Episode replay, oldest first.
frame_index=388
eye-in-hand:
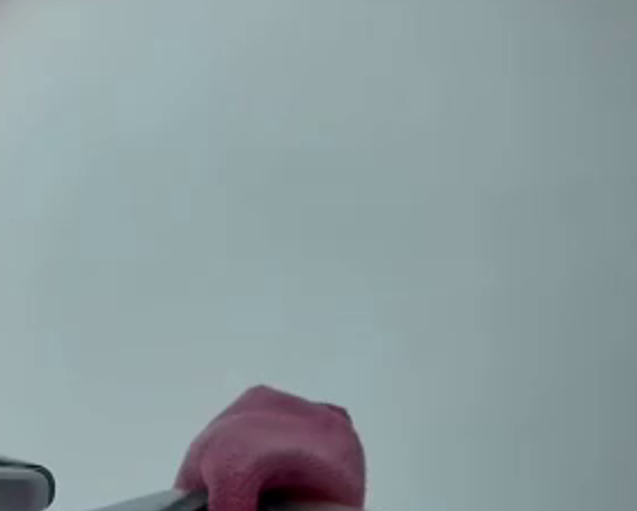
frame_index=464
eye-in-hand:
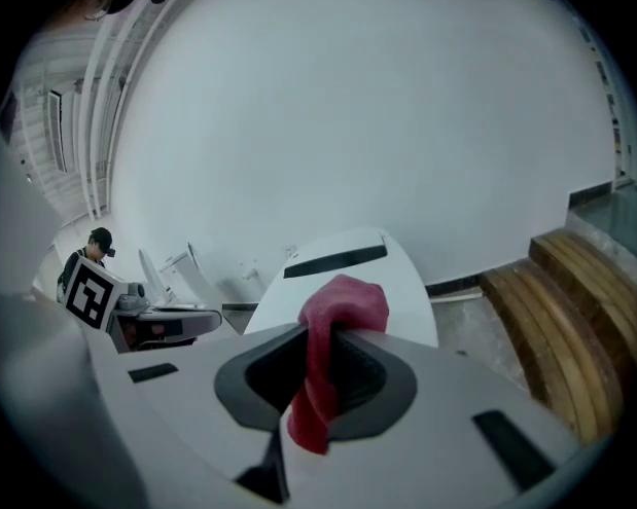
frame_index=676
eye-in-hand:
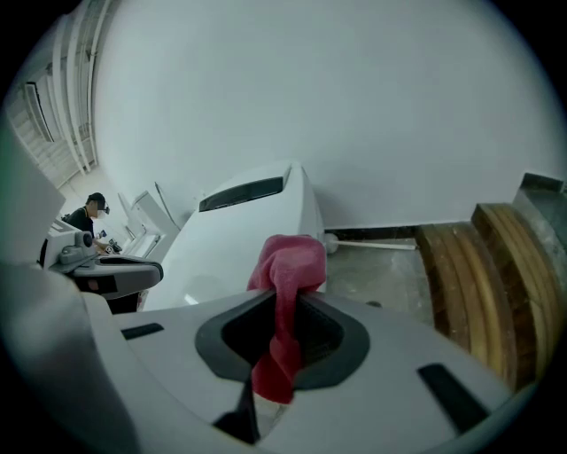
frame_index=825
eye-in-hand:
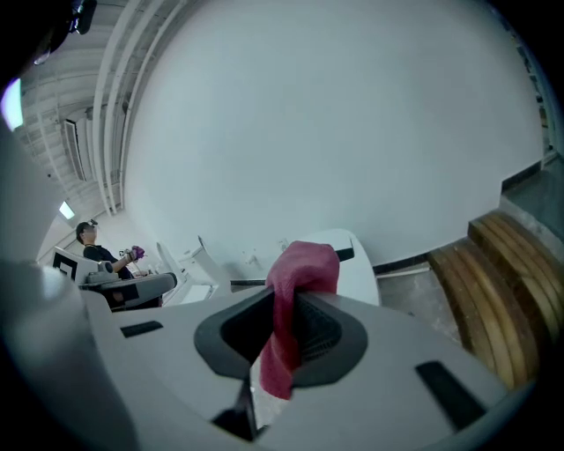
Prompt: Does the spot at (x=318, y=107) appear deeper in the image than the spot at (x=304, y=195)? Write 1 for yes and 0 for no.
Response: 0

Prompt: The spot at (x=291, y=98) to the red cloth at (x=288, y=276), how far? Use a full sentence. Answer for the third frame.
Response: The spot at (x=291, y=98) and the red cloth at (x=288, y=276) are 52.0 cm apart.

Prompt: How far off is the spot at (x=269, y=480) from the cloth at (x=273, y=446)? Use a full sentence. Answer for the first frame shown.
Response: Between the cloth at (x=273, y=446) and the spot at (x=269, y=480), the distance is 1.0 cm.

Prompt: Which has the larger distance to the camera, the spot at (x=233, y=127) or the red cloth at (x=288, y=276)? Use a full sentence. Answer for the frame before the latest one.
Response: In terms of distance to the camera, between the spot at (x=233, y=127) and the red cloth at (x=288, y=276) the larger belongs to the spot at (x=233, y=127).

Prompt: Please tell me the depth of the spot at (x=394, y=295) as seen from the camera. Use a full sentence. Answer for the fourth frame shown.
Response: The camera is separated from the spot at (x=394, y=295) by 58.8 cm.

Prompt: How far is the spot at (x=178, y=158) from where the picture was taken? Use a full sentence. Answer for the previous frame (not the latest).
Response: The z-distance from the camera to the spot at (x=178, y=158) is 66.9 cm.

